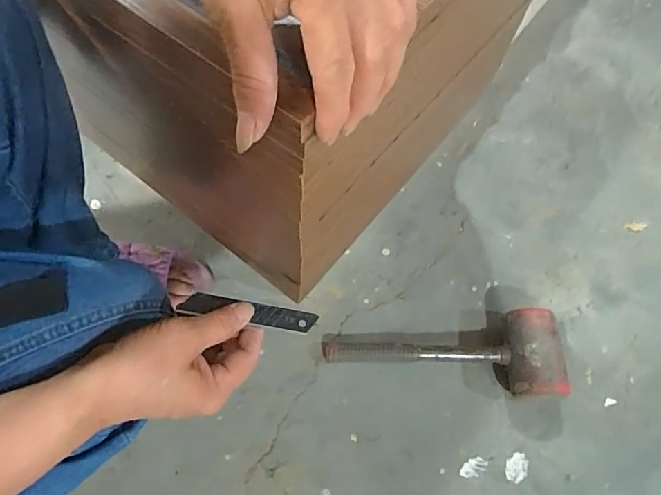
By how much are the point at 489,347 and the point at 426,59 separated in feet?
1.271

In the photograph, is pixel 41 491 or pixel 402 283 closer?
pixel 41 491

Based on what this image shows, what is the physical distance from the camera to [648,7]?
939 millimetres

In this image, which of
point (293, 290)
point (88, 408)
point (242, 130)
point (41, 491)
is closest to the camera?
point (242, 130)

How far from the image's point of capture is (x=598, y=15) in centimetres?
91.7

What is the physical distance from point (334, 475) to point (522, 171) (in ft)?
1.704

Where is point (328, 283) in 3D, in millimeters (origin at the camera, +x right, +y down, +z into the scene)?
(-2, 49, 657)

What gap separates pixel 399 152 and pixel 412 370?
0.295 m

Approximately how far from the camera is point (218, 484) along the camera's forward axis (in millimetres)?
533

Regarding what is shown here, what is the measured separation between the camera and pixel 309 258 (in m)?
0.394

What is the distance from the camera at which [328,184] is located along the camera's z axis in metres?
0.319

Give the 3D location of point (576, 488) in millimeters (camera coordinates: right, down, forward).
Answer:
(286, 280, 556)

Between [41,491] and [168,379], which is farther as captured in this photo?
[41,491]

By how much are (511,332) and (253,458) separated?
33.8 centimetres

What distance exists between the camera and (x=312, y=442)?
55.9 cm

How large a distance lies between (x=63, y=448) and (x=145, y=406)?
4.7cm

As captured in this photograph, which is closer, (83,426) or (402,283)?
(83,426)

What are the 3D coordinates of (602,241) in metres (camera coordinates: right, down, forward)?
(0.399, -0.009, 0.702)

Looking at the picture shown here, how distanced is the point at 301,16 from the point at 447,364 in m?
0.507

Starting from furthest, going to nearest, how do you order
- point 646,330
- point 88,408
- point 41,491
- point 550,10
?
point 550,10, point 646,330, point 41,491, point 88,408

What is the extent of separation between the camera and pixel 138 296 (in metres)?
0.356

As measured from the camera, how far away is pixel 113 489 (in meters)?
0.523

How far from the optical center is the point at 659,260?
690 mm
